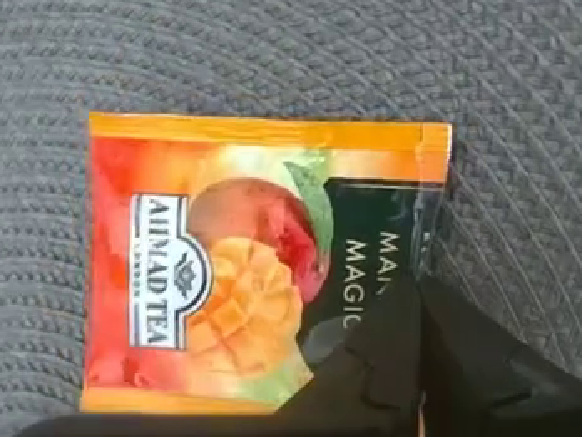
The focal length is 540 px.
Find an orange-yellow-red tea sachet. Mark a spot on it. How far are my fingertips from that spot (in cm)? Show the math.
Where the fingertips would meet: pixel (417, 302), depth: about 10.9 cm
Orange-yellow-red tea sachet: pixel (263, 216), depth: about 10.7 cm
Ahead = object depth - fingertip depth = 10.7 - 10.9 = -0.2 cm
Right of the fingertips: about -3.1 cm
Down from the fingertips: about -1.7 cm
Total distance = sqrt(ahead^2 + right^2 + down^2) = sqrt((-0.2)^2 + (-3.1)^2 + (-1.7)^2) = 3.5 cm
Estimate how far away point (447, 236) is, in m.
0.107
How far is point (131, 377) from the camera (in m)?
0.112
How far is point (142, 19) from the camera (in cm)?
12.0
